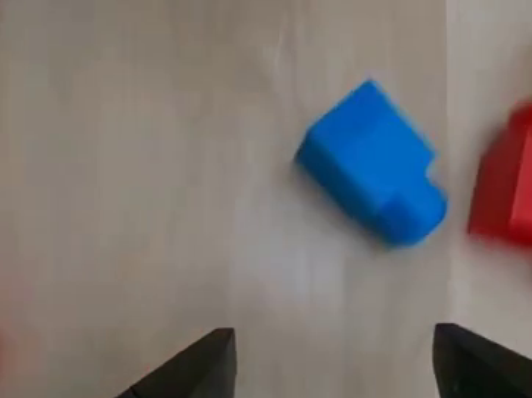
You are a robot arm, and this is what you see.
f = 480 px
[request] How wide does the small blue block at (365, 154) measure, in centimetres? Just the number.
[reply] 3.9
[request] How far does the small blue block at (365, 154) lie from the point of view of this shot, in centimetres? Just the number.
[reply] 17.1
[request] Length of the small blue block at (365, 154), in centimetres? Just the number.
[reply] 5.8
